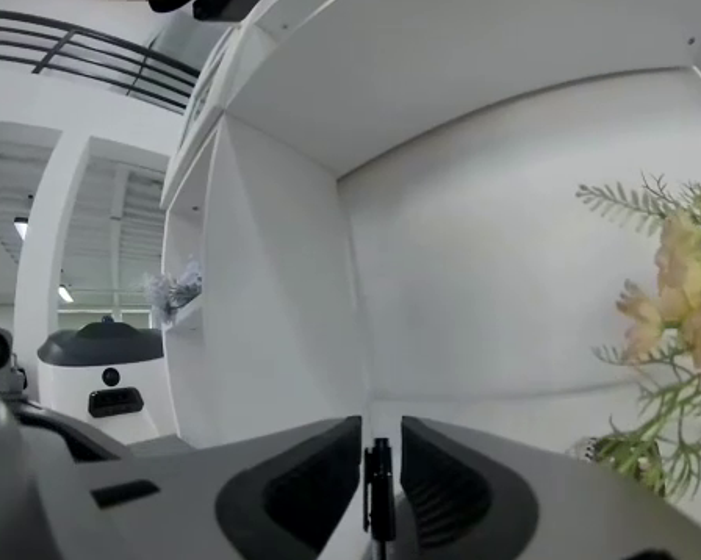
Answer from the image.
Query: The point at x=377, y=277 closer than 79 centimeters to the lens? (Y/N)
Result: Y
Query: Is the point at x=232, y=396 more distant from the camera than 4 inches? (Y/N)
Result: Y
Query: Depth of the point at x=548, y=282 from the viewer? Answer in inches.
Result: 9.1 inches
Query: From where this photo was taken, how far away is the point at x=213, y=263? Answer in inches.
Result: 9.2 inches
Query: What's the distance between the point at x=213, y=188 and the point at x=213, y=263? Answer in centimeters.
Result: 9.0 centimeters
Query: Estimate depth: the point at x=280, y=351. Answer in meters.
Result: 0.265 meters
